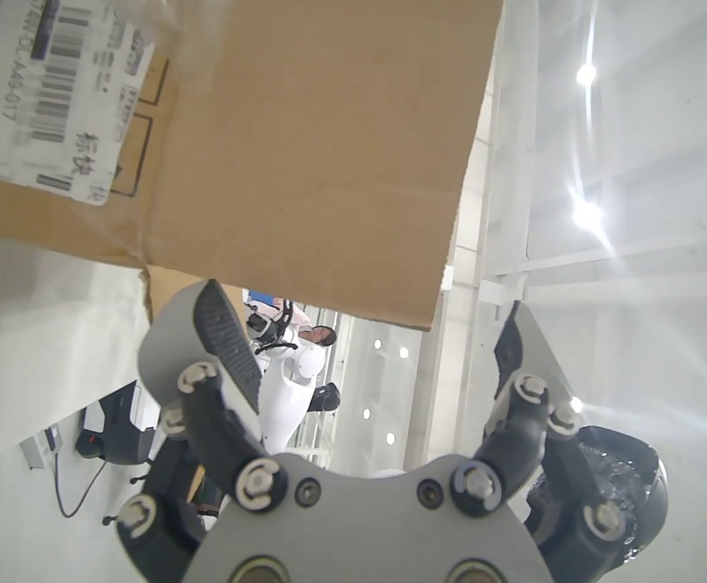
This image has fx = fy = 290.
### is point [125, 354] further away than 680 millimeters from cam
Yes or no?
No

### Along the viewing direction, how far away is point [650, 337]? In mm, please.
It's 3061 millimeters away.

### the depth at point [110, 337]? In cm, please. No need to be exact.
It's about 43 centimeters away.

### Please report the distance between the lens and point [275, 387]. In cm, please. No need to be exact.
Looks like 65 centimeters.

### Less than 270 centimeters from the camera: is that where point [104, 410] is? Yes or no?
Yes

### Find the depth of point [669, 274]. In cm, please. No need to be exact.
About 292 centimeters from the camera.

